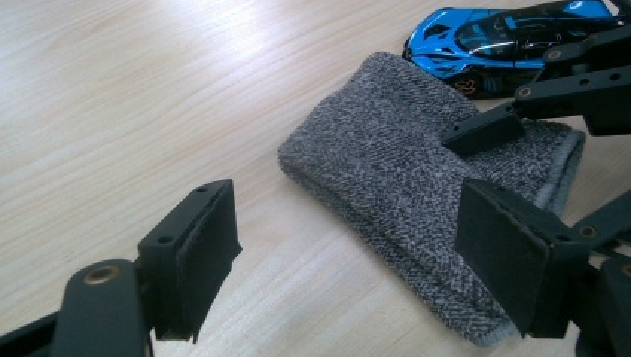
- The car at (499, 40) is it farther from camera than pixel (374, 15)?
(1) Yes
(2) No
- 2
